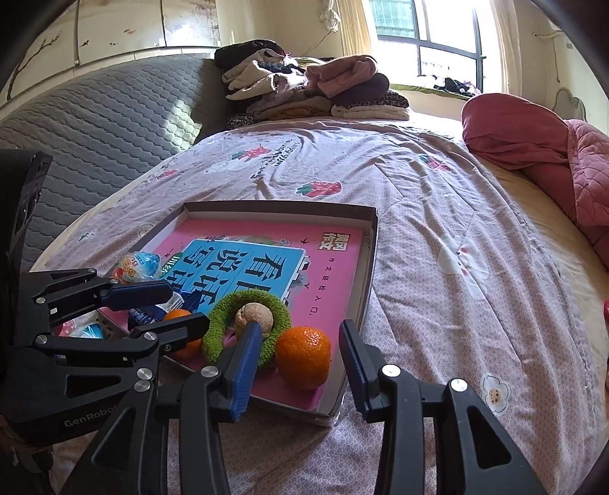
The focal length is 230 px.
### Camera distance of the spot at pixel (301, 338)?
5.2 inches.

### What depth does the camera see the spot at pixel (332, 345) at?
6.5 inches.

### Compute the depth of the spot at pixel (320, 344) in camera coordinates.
5.1 inches.

